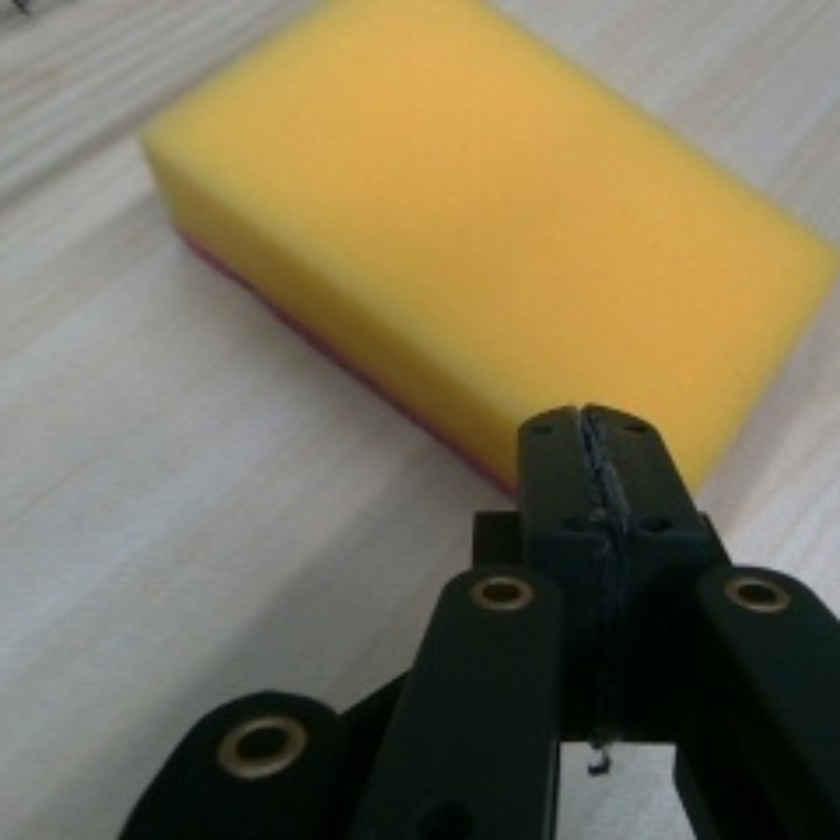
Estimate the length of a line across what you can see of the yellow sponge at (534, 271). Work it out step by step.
True size ≈ 11.1 cm
Opposite edges: (239, 63), (742, 418)
Size in pixels = √((742 - 239)² + (418 - 63)²) = 616 px
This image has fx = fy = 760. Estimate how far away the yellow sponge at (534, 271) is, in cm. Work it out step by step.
Distance = focal length · true size / size in pixels = 760 · 11.1 / 616 = 13.7 cm
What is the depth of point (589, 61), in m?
0.193
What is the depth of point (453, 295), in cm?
12.8
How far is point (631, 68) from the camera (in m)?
0.195
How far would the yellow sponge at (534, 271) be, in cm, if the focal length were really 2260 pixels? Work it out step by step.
Distance = focal length · true size / size in pixels = 2260 · 11.1 / 616 = 40.7 cm
